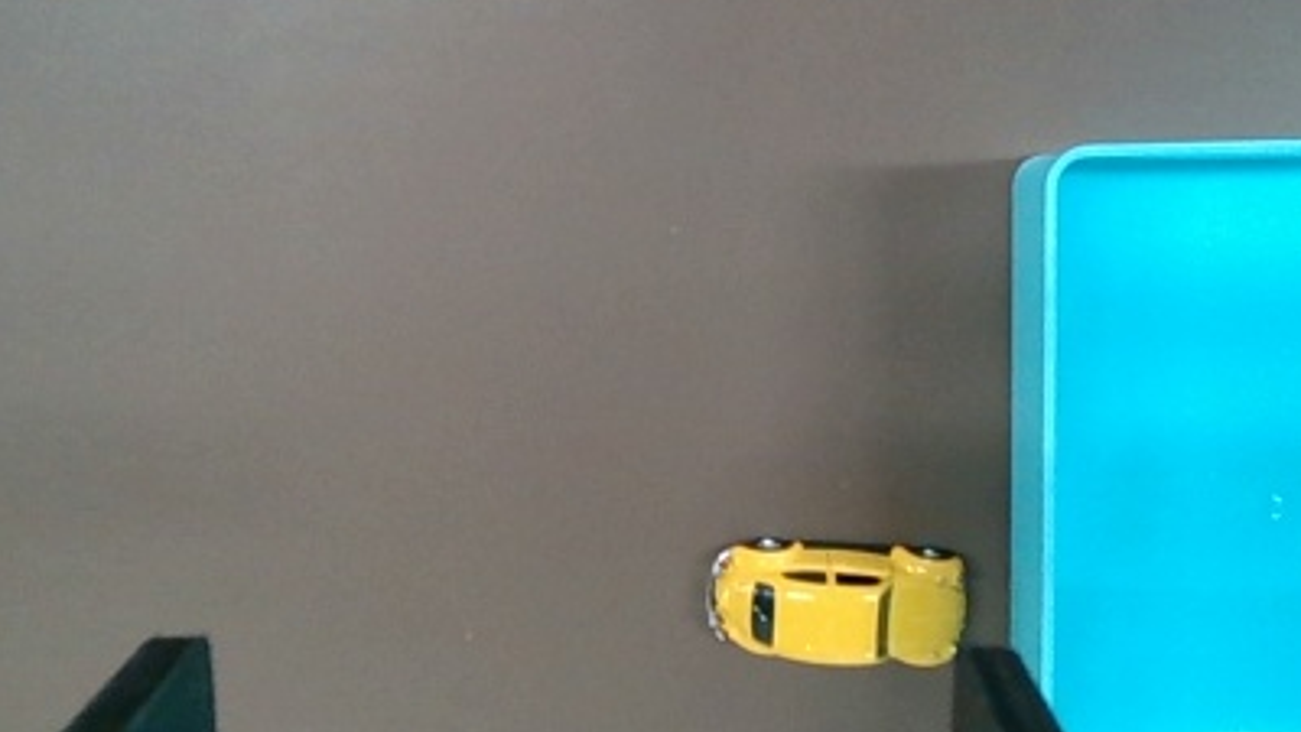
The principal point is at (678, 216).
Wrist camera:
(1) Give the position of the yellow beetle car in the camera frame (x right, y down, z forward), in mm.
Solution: (64, 158, 513)
